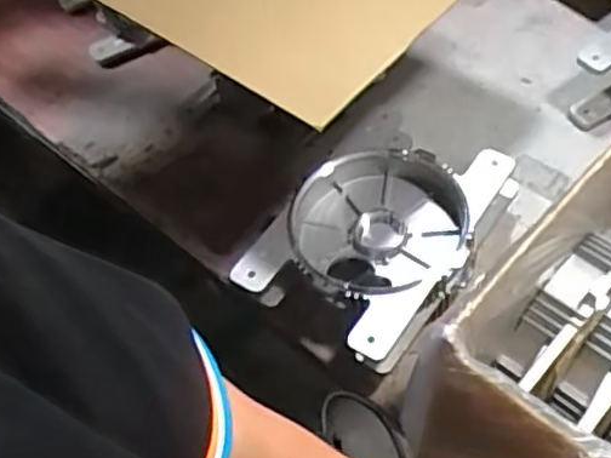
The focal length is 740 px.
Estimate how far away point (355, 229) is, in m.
0.730
